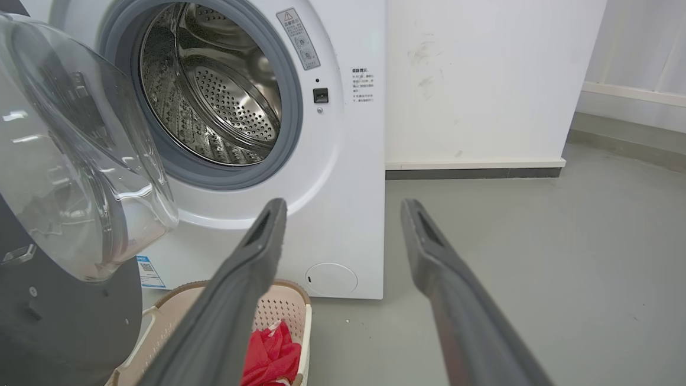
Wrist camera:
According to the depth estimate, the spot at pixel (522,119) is 99 cm from the camera.
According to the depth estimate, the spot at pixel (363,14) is 37 cm from the camera.
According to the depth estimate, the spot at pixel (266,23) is 40 cm from the camera.
